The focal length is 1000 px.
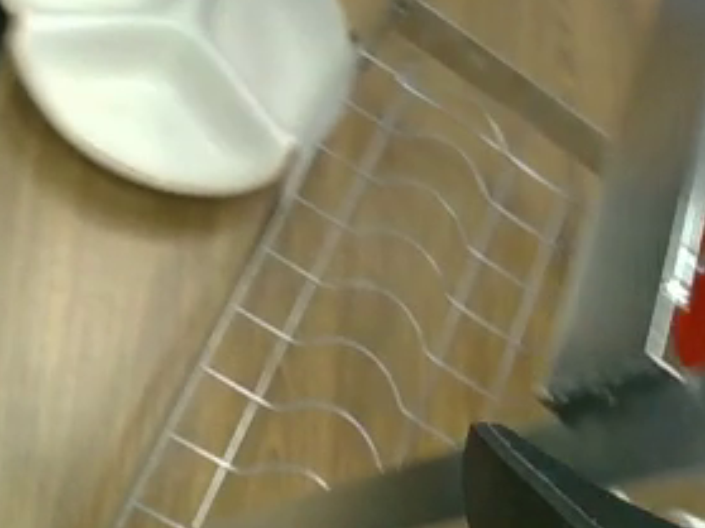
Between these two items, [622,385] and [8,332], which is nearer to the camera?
[622,385]

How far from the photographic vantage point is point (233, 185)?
0.539 metres

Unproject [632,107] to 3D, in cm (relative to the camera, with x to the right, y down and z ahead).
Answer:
(6.0, -3.3, 22.3)

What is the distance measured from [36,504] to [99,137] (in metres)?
0.191

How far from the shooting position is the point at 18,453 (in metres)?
0.464

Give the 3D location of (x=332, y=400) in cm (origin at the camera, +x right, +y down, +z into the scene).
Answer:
(-1.2, 7.7, 56.0)

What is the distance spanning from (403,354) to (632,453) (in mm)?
432

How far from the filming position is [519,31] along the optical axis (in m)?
0.748

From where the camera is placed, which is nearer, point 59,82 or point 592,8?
point 59,82

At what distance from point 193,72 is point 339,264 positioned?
0.462ft

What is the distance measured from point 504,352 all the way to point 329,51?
0.214 metres

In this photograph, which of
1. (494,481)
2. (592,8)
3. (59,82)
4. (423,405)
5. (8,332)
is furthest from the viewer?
(592,8)

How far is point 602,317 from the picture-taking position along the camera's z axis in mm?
187

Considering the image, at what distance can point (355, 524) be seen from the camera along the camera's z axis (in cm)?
23.4

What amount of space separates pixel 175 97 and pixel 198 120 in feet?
0.059

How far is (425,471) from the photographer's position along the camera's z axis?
21.8cm

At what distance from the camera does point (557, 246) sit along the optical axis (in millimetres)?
689

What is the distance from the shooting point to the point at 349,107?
25.24 inches

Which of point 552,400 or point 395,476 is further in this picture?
point 395,476

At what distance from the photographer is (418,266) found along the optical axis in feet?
2.050

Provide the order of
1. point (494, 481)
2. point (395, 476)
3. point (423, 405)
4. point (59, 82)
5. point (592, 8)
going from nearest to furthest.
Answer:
point (494, 481) → point (395, 476) → point (59, 82) → point (423, 405) → point (592, 8)

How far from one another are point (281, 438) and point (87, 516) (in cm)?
11.6

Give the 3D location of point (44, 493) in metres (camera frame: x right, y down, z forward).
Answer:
(-0.149, 0.111, 0.463)
